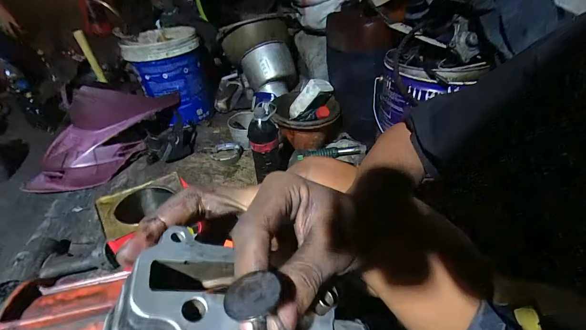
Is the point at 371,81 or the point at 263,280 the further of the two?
the point at 371,81

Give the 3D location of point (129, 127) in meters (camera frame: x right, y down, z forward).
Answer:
(-0.618, -0.143, 1.044)

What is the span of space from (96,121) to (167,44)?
388 mm

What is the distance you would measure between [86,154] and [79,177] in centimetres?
8.7

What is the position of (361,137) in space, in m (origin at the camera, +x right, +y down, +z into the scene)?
(0.280, -0.114, 1.129)

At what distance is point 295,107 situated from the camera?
3.317 feet

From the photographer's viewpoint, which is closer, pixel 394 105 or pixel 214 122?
pixel 394 105

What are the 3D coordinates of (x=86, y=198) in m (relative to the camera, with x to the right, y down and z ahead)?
(-0.724, 0.118, 0.967)

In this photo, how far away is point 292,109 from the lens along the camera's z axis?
3.326 ft

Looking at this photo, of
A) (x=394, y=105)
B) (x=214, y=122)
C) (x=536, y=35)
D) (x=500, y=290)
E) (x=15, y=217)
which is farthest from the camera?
(x=214, y=122)

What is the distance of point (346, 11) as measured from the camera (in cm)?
97.7

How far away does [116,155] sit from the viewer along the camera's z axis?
1.019 m

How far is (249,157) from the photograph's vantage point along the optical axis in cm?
104.7

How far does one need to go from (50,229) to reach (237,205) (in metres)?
1.003

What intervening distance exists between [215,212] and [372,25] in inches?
31.28

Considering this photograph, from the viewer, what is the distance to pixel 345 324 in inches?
6.10

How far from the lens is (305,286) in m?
0.127

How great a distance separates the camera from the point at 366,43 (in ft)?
2.749

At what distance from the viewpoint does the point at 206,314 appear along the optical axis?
12.1 centimetres

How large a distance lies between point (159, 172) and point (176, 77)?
0.393m

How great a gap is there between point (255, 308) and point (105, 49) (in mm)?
1546

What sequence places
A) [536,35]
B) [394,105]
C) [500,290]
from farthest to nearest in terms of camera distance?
1. [394,105]
2. [536,35]
3. [500,290]

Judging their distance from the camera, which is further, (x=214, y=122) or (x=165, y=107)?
(x=214, y=122)
